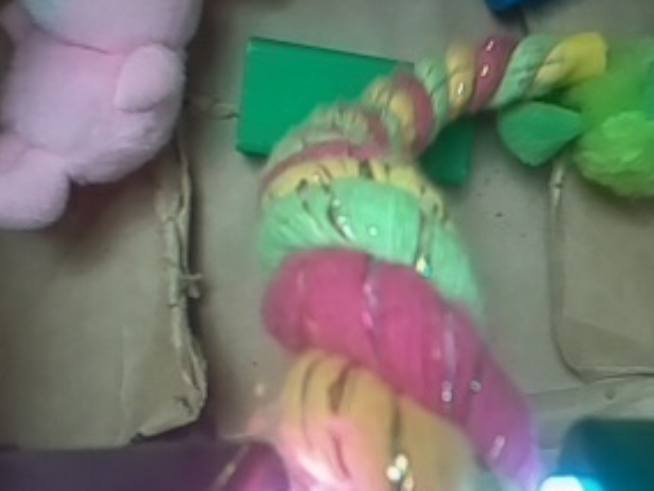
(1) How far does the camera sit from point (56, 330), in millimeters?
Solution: around 218 mm
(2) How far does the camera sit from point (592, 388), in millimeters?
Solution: around 218 mm
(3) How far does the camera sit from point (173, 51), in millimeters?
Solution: around 181 mm
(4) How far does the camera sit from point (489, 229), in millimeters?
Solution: around 220 mm
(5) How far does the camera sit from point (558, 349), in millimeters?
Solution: around 219 mm
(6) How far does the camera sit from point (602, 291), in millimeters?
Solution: around 215 mm
